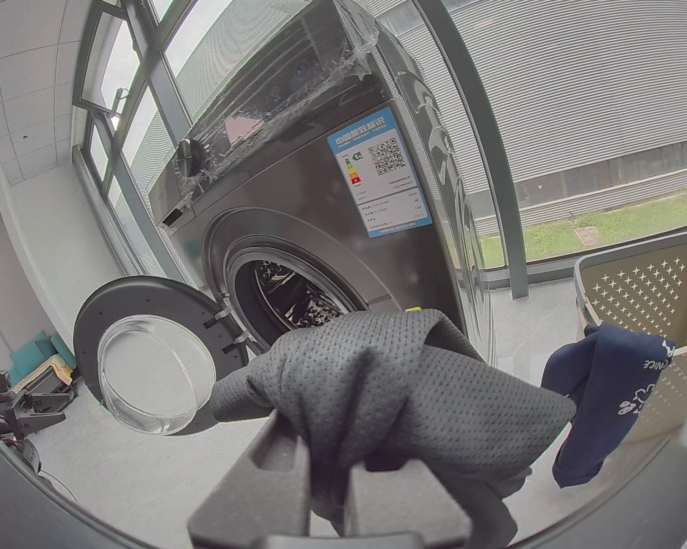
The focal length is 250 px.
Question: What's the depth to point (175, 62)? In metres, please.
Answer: About 1.011 m.

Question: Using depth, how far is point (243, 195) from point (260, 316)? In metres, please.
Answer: They're about 0.332 m apart.

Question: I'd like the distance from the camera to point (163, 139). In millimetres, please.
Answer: It's about 1410 mm away.

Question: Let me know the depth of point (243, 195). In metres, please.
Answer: Close to 0.304 m.

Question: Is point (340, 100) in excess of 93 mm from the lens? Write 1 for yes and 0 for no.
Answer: 1

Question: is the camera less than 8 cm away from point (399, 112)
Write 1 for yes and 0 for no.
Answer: 0

